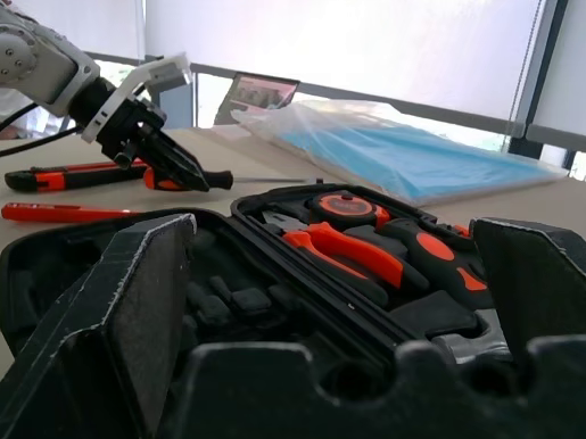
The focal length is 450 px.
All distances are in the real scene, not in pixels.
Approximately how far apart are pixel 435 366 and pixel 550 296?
35 millimetres

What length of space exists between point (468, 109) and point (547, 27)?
0.19m

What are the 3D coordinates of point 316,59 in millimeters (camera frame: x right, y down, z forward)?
(60, -399, 1110)

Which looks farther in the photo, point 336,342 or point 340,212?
point 340,212

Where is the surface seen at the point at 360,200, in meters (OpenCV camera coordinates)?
(0.057, -0.017, 0.383)

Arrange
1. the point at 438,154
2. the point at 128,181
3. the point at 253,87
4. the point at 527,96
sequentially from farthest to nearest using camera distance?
the point at 253,87
the point at 527,96
the point at 438,154
the point at 128,181

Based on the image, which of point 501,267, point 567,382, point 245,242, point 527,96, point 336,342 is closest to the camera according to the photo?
point 567,382

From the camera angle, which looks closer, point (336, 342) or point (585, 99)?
point (336, 342)

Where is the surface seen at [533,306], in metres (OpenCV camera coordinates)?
(0.042, 0.015, 0.077)

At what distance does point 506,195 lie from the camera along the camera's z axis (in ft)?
1.75

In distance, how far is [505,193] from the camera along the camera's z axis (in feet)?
1.76

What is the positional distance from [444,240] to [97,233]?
23.6cm

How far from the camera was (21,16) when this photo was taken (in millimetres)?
354

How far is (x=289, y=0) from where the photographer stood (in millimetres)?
1138

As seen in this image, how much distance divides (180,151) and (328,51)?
77.8cm

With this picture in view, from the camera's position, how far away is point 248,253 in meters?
0.28

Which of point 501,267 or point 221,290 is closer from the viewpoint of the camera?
point 501,267

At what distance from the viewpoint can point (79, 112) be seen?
387 millimetres

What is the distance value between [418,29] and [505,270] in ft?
3.14

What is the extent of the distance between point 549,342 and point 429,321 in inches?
7.29

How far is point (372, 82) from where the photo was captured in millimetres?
1015

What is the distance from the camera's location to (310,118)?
69.8 centimetres

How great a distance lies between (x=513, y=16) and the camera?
80.0cm
